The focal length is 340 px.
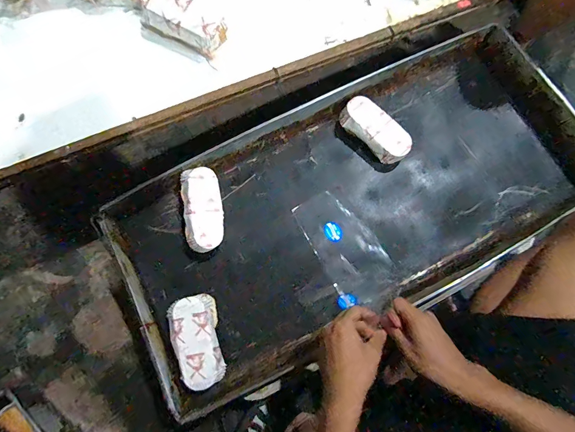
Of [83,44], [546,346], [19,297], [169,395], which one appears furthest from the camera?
[19,297]

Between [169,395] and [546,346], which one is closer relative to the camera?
[546,346]

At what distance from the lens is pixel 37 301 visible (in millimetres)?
763

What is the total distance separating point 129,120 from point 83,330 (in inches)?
19.47

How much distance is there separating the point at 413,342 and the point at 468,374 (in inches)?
2.46

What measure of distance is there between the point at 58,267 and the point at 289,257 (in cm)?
53.1

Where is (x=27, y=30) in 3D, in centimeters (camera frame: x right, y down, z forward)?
(-44.4, -31.8, 58.3)

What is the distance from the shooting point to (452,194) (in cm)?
63.2

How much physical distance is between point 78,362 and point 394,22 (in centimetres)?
92.1

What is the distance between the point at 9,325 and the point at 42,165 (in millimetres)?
433

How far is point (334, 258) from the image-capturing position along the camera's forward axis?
614mm

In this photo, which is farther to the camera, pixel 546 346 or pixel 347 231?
pixel 347 231

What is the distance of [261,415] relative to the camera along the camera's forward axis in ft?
2.125

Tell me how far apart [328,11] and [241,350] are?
0.605 metres

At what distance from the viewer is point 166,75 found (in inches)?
22.25

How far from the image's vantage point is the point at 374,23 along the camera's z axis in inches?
22.84

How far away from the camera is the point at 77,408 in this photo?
0.712 meters

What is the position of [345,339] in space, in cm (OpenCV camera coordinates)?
(6.9, 14.4, 40.6)

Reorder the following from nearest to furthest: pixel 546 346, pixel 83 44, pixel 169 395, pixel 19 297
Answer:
pixel 546 346 < pixel 169 395 < pixel 83 44 < pixel 19 297

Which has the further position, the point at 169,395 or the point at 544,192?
the point at 544,192

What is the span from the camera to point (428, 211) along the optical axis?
0.626 meters

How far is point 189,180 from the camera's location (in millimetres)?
575

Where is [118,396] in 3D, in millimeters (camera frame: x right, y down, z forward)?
(-353, 377, 744)
